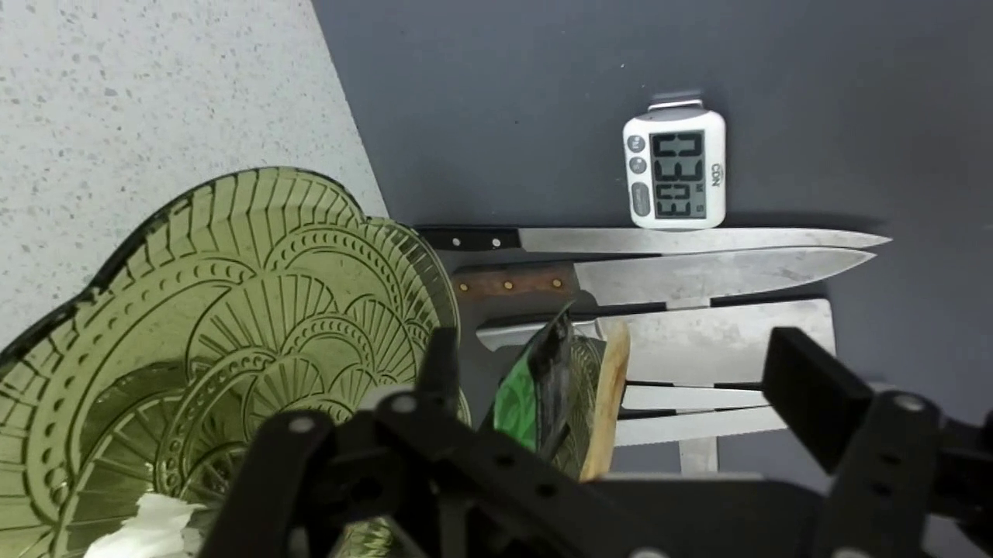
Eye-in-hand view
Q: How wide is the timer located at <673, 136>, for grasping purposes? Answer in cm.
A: 6.1 cm
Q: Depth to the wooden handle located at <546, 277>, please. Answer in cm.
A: 46.8 cm
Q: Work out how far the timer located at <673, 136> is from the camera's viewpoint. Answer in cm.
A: 35.8 cm
